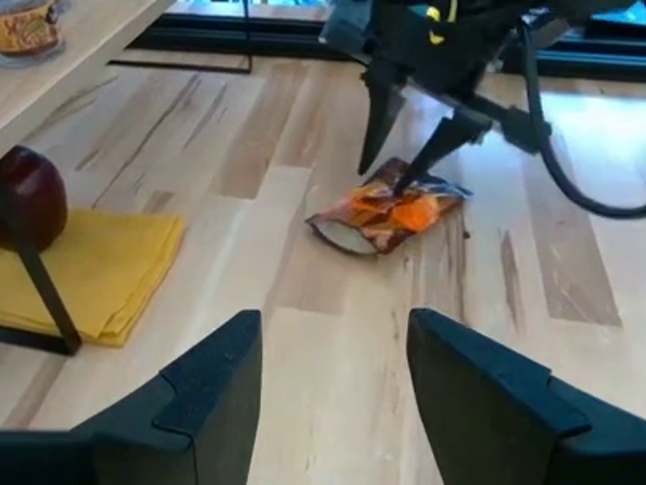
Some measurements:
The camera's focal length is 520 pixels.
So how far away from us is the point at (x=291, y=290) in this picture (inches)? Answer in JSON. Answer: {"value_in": 14.1}
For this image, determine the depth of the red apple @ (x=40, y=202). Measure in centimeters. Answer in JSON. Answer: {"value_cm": 34.0}
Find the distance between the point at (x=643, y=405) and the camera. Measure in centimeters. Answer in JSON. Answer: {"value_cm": 30.2}
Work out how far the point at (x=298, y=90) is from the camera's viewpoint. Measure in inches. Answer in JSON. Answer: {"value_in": 22.8}
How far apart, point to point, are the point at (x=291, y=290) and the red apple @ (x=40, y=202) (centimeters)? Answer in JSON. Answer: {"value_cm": 18.4}
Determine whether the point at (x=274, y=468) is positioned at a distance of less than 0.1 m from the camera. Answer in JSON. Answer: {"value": false}
